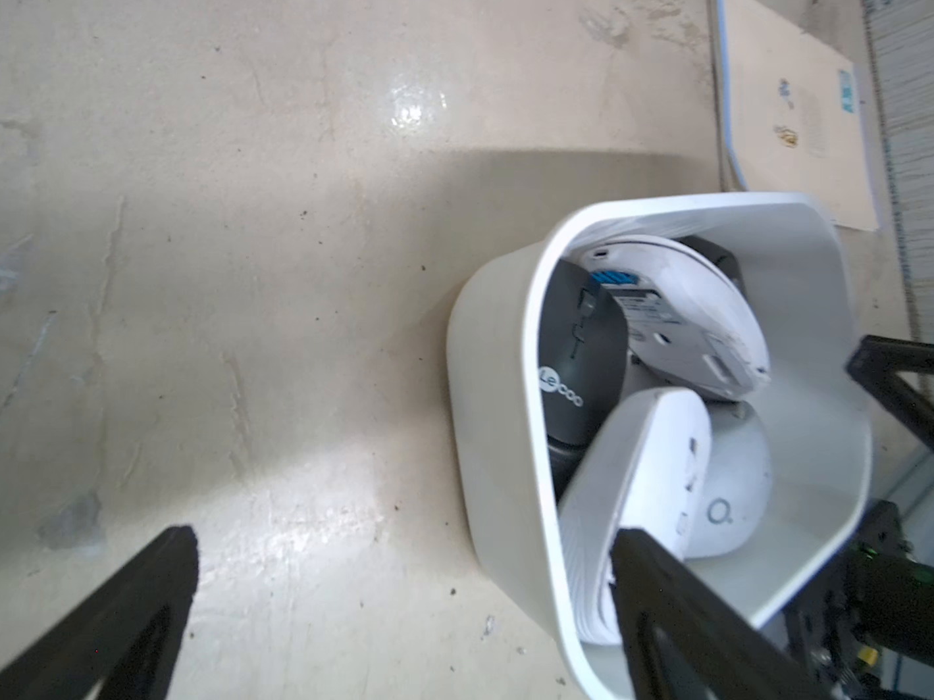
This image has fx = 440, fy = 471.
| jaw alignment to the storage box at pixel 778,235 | Right 18.7 cm, up 1.4 cm |
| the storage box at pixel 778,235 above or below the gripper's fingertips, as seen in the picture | Above |
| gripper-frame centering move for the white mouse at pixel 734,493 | Right 15.2 cm, down 8.2 cm |
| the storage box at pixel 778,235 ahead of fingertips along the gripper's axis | 15.1 cm |
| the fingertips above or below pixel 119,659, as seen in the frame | Above |
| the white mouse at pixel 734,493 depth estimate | 20.7 cm |
